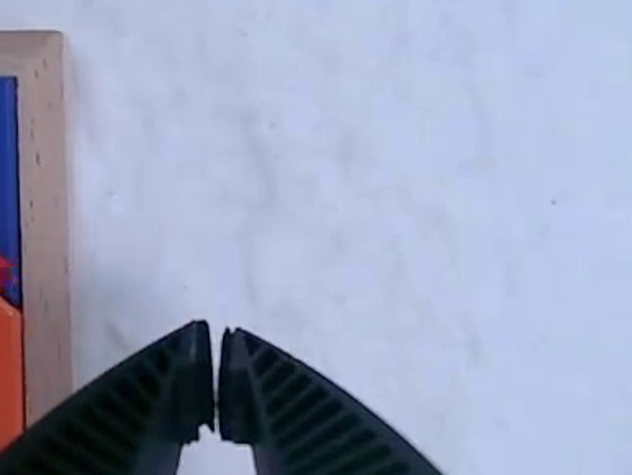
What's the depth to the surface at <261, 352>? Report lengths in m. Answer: 0.119
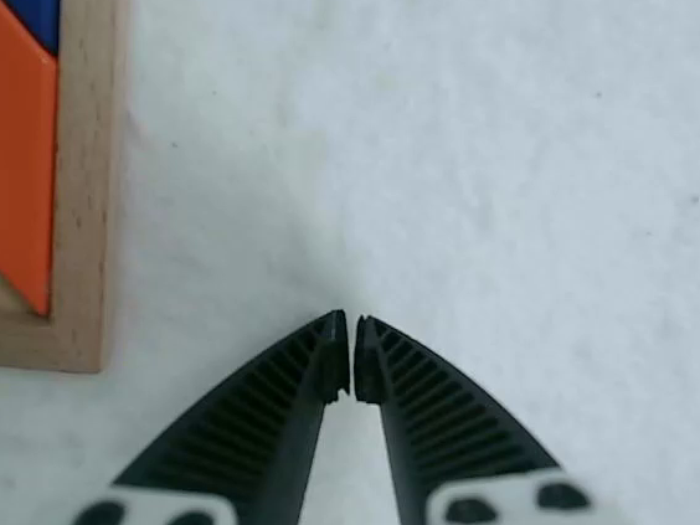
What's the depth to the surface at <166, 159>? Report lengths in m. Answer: 0.122
